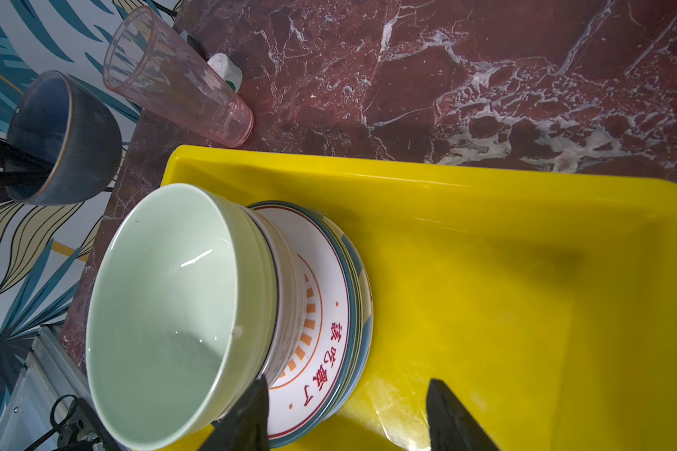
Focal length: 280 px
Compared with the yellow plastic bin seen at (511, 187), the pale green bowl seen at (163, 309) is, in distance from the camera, farther.
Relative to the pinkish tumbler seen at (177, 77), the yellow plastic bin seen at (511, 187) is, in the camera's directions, 25.2 centimetres to the right, 12.7 centimetres down and 14.0 centimetres back.
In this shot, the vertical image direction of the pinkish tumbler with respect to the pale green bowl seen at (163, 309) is up.
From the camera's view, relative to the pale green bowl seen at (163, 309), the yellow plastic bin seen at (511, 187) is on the right.
